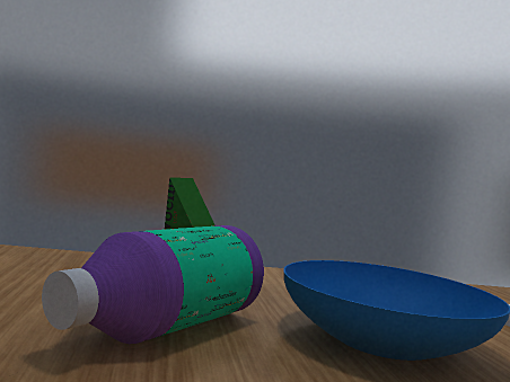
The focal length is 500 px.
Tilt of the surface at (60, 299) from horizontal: 90°
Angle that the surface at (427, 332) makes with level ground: 64°
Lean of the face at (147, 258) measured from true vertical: 39°
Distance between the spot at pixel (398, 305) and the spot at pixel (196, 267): 0.19m
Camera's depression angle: 3°
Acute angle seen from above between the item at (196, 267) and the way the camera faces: 32°
